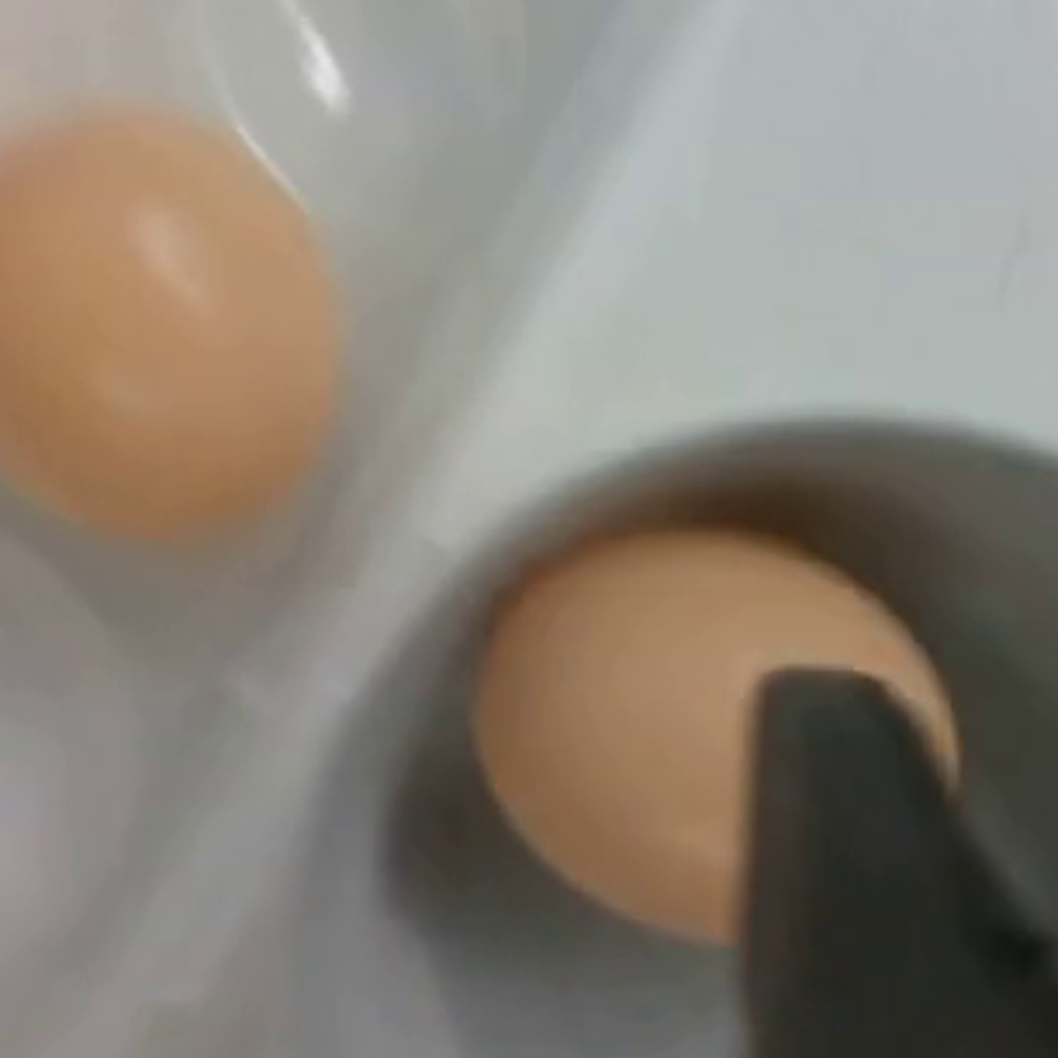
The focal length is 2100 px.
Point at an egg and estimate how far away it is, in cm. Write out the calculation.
Pixel: (630, 658)
Opposite edges: (524, 835), (860, 591)
Size in the image = √((860 − 524)² + (835 − 591)²) = 415 px
Physical size ≈ 4.8 cm
Depth = focal length × physical size / size in the image = 2100 × 4.8 / 415 = 24.3 cm
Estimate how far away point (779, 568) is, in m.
0.24
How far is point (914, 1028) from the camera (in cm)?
7.5
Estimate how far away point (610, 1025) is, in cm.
26.0
